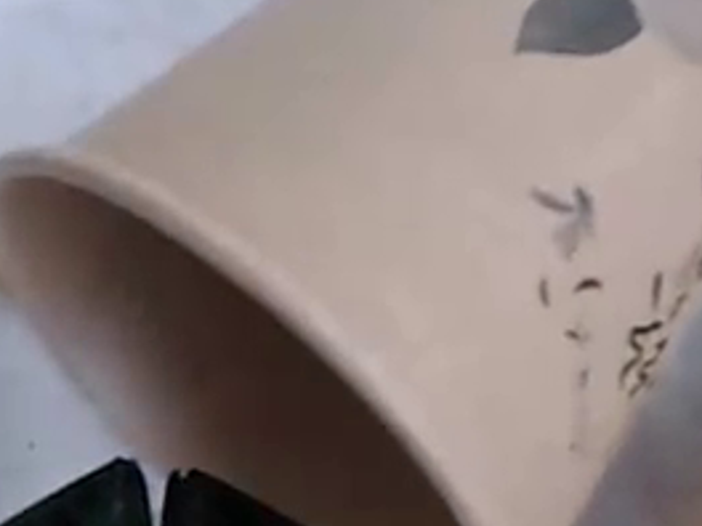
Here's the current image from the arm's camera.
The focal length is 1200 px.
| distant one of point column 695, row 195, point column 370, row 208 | point column 695, row 195 |
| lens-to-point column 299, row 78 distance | 118 millimeters |
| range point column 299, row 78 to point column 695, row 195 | 46 millimeters |
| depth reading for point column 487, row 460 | 109 millimeters |
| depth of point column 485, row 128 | 118 millimeters |
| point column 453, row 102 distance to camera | 118 millimeters |
